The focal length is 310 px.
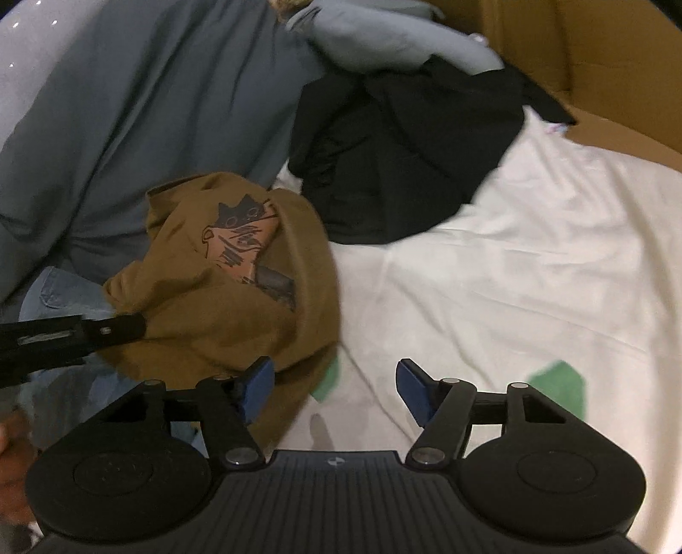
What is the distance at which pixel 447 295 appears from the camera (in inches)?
9.69

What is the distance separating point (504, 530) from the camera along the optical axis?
0.033 meters

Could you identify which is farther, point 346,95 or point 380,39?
point 346,95

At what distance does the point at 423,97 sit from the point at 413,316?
0.229m

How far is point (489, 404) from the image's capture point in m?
0.078

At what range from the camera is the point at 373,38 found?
28.4cm

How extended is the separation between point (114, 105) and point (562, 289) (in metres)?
0.503

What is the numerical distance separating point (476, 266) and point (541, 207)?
9.5cm

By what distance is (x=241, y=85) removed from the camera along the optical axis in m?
0.335

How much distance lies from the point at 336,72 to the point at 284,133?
112mm

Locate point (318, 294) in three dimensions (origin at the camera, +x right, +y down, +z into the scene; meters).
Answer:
(-0.013, 0.007, 0.256)

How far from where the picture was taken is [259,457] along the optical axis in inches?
2.17

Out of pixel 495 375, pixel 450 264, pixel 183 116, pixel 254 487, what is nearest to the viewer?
pixel 254 487

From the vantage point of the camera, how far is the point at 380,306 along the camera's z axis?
27.0 cm

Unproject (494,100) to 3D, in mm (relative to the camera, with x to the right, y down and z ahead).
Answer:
(168, -194, 258)

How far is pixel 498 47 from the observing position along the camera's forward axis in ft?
1.192

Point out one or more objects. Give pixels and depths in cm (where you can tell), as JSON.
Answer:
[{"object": "black garment", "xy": [404, 161], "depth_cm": 28.1}, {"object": "cardboard box", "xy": [554, 43]}, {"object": "white bed sheet", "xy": [533, 255], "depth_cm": 22.5}]

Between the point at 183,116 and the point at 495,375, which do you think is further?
the point at 183,116
